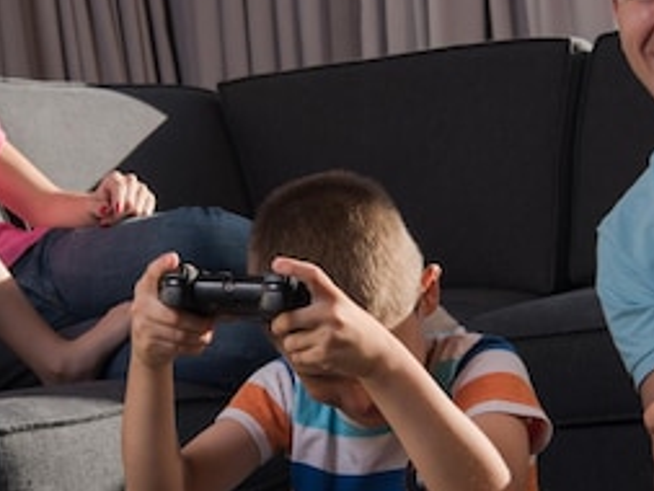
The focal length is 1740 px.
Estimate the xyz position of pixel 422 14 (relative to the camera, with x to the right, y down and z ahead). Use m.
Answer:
(0.21, -0.51, 3.88)

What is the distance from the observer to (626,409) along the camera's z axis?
2.21m

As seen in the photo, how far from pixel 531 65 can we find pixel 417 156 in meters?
0.24

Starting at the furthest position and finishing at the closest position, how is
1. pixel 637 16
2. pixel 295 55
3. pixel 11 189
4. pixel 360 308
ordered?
1. pixel 295 55
2. pixel 11 189
3. pixel 637 16
4. pixel 360 308

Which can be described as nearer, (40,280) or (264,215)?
(264,215)

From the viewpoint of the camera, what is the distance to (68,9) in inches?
160

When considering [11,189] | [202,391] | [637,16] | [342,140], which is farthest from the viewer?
[342,140]

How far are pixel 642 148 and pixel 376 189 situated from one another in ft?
4.20

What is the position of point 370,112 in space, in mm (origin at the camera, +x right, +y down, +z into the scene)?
(75, -226, 2970)

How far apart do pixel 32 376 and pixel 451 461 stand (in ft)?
3.54

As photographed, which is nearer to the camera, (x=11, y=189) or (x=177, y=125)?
(x=11, y=189)

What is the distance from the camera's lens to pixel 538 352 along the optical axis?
226 cm

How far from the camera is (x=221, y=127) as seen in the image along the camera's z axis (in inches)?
123

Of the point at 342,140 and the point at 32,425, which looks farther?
the point at 342,140

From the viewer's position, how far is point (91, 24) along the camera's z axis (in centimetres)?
414

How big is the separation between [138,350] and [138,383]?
0.09 feet

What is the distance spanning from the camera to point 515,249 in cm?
278

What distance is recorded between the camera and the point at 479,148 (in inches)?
112

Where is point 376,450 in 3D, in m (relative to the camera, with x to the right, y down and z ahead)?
(0.04, 0.17, 1.46)

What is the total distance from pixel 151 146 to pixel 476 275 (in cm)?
59

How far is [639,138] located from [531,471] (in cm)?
132

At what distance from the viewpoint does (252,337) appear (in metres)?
2.14

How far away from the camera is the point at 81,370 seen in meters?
2.18
